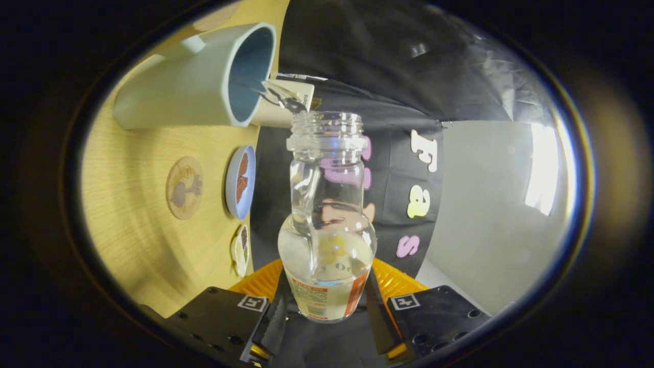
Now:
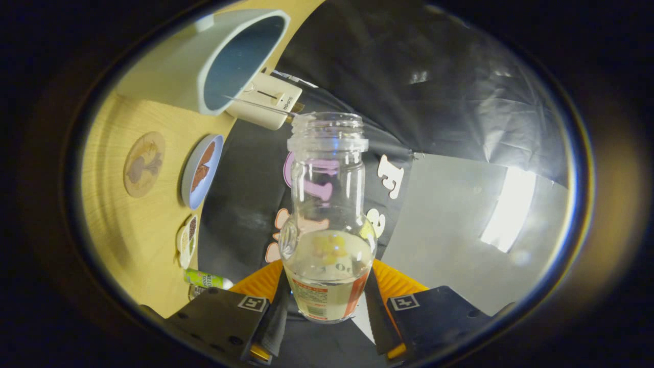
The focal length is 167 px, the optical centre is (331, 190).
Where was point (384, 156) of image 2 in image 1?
[413, 131]
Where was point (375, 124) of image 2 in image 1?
[395, 102]
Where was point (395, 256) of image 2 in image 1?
[445, 232]
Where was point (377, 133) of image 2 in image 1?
[399, 109]
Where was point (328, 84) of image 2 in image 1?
[335, 73]
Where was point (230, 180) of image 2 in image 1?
[271, 184]
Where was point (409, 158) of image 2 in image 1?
[438, 128]
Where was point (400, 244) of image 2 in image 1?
[449, 218]
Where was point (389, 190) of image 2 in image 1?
[427, 163]
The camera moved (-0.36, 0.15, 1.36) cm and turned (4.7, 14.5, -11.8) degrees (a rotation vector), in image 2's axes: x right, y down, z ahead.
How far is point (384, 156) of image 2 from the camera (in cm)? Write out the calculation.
Match in image 1: (413, 131)
Lens distortion: too large to triangulate
Estimated depth: about 126.9 cm
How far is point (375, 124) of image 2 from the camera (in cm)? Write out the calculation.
Match in image 1: (395, 102)
Lens distortion: too large to triangulate
Estimated depth: about 112.1 cm
